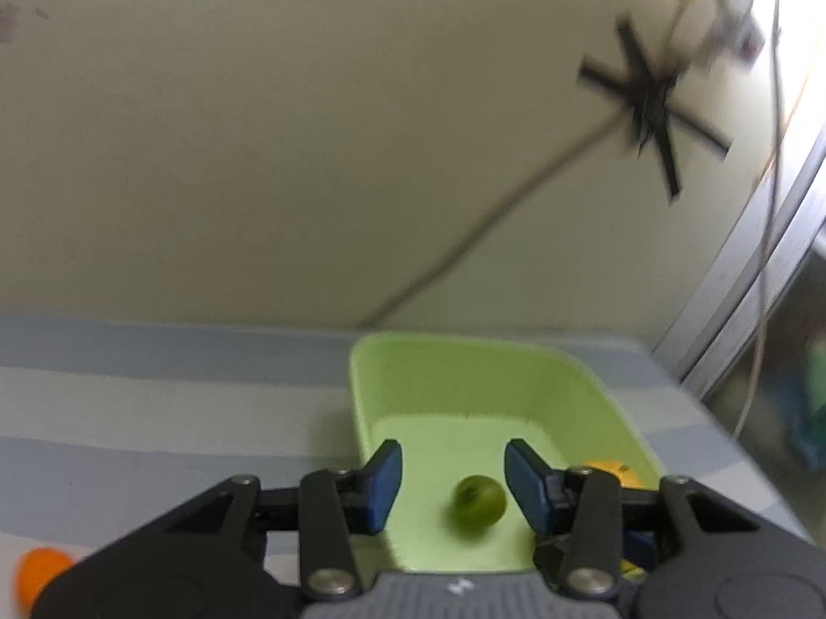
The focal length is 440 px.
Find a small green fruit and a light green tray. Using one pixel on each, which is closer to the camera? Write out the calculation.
Small green fruit: pixel (478, 502), depth ~ 22.5 cm
Light green tray: pixel (497, 379), depth ~ 31.0 cm
Compare the depths: 22.5 < 31.0
Closer: small green fruit
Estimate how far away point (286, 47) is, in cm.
20.3
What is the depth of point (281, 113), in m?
0.231
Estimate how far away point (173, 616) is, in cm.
4.4
